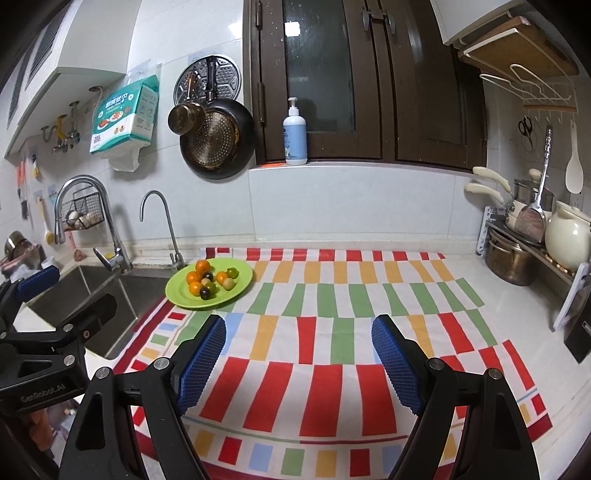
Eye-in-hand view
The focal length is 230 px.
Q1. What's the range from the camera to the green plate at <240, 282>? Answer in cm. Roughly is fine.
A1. 50 cm

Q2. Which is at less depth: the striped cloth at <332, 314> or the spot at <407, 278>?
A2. The striped cloth at <332, 314>

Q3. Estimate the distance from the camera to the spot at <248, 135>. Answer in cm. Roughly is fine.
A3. 50 cm

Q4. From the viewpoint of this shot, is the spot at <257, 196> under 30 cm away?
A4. No

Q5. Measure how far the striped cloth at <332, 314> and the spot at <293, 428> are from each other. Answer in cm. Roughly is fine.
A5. 23 cm

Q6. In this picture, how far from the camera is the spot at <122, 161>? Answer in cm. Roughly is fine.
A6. 51 cm

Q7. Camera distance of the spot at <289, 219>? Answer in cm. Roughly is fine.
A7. 62 cm

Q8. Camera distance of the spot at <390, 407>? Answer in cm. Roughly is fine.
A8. 23 cm

